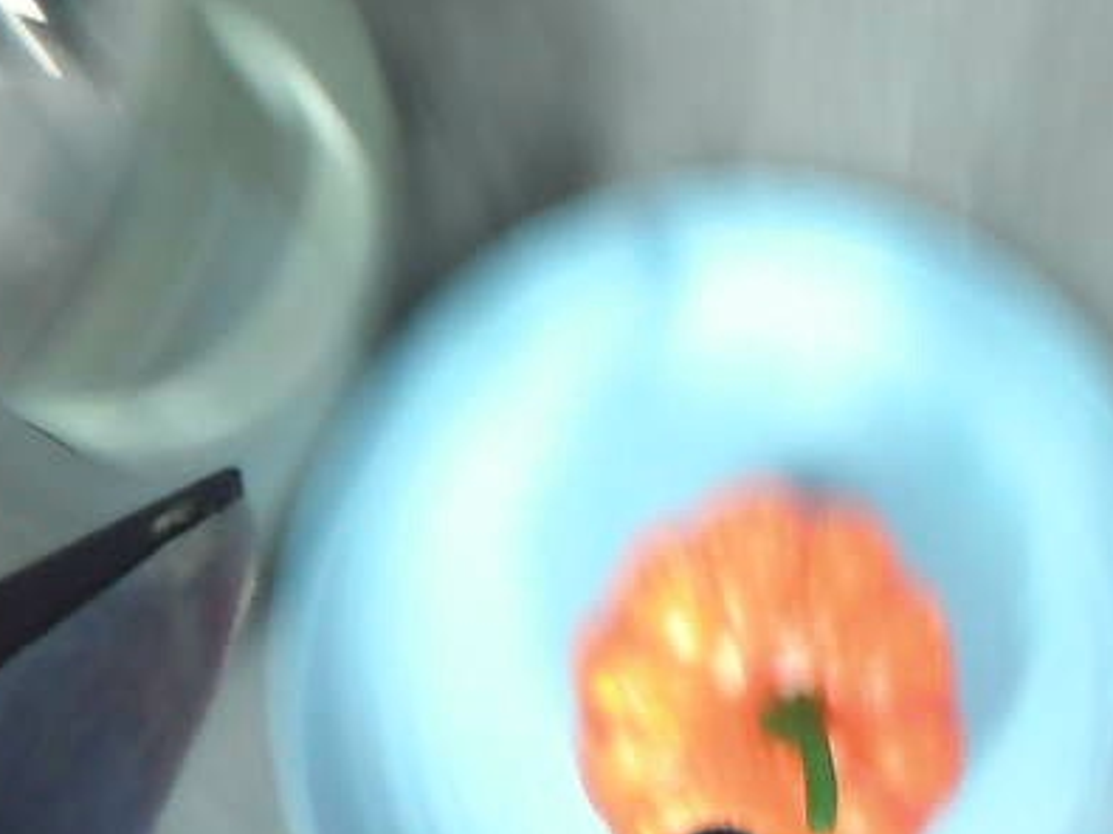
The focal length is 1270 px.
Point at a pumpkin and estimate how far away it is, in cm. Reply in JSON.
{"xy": [765, 657], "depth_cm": 23.6}
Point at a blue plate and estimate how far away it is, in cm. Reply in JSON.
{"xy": [669, 339], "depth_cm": 31.2}
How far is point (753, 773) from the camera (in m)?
0.231
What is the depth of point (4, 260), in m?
0.191
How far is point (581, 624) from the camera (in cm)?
29.5
